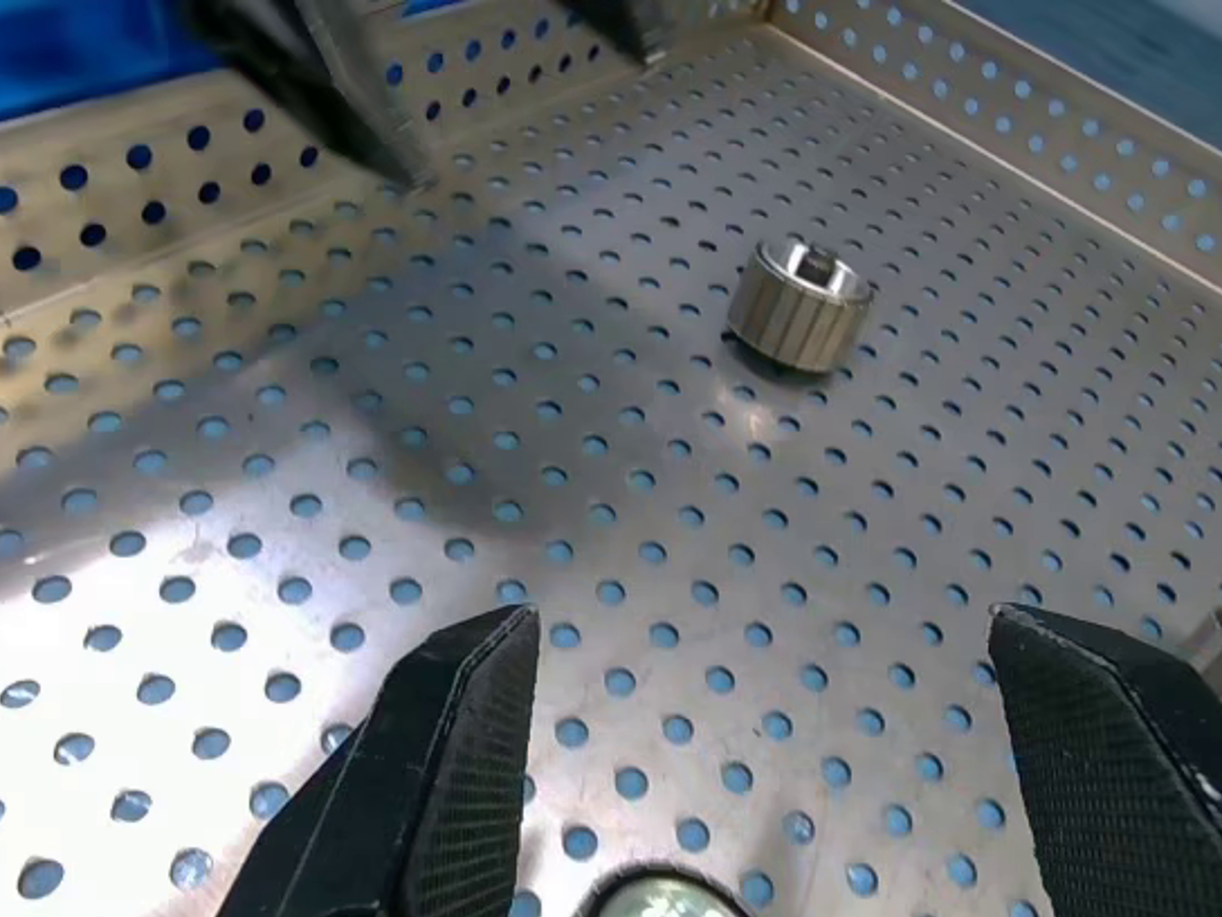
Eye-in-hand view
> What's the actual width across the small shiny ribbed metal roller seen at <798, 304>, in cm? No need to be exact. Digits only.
3
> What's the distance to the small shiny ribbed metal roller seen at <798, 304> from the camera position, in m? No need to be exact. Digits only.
0.22
